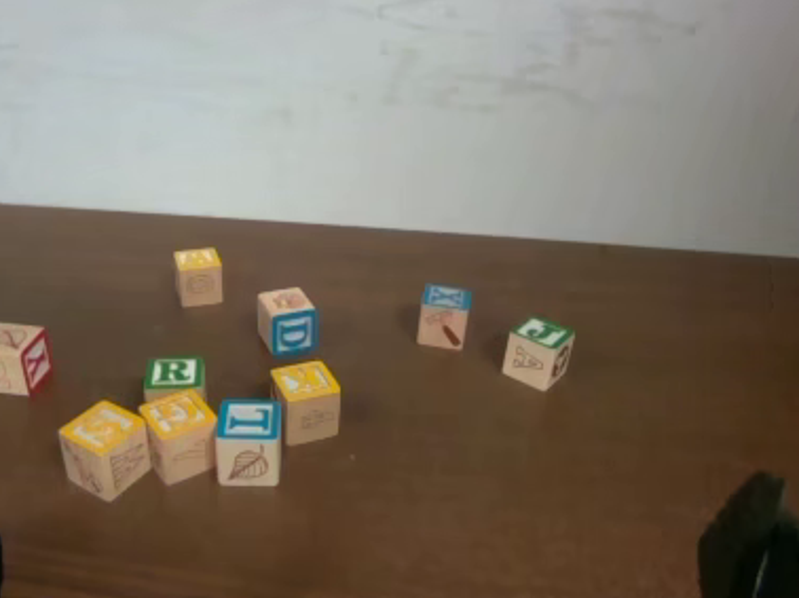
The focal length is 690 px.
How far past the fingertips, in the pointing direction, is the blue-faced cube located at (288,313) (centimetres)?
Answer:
32.2
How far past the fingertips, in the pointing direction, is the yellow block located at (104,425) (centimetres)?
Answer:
20.4
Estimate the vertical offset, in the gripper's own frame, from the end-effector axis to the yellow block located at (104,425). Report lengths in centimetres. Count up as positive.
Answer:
-12.3
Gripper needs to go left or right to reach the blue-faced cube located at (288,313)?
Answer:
left
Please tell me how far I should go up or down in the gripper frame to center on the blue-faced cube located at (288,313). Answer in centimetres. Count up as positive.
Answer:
-11.9
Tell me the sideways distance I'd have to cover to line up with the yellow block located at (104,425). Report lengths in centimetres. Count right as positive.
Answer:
-10.5
